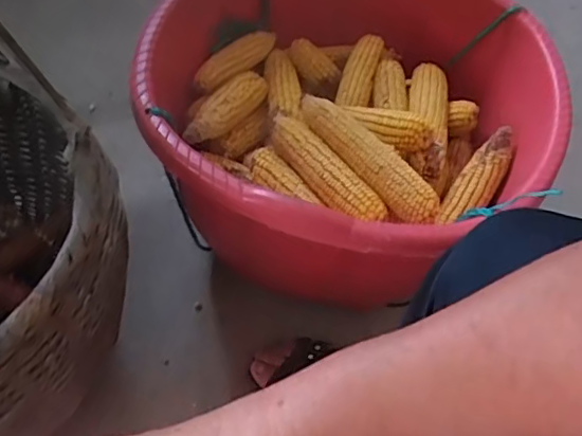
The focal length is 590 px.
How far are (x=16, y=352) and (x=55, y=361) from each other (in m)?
0.044

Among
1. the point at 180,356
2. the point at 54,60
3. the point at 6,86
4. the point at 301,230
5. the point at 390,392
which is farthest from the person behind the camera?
the point at 54,60

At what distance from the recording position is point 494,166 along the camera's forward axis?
70.3 cm

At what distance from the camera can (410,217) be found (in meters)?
0.642

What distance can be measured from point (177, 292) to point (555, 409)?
0.627 metres

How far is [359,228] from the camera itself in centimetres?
52.1

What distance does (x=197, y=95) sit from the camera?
2.541 ft

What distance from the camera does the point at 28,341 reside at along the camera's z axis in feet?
1.420

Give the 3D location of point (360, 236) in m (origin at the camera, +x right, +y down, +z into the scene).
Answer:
(0.061, 0.016, 0.524)

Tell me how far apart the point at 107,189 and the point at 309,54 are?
0.387 m

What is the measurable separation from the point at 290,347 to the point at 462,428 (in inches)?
20.27

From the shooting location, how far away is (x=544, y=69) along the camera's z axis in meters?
0.704

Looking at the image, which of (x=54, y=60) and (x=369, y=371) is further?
(x=54, y=60)

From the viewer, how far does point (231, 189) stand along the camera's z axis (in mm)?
542

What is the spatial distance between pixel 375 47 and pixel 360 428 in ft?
2.233

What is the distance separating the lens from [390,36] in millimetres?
882

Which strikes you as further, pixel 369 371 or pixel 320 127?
pixel 320 127

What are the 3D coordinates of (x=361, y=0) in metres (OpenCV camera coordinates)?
(0.098, -0.302, 0.820)

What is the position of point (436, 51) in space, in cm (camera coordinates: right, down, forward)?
(21.7, -24.8, 88.1)

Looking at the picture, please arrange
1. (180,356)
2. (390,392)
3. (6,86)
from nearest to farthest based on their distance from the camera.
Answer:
(390,392), (6,86), (180,356)

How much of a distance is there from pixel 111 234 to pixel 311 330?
1.172 feet

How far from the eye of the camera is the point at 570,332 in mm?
223

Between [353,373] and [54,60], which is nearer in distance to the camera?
[353,373]
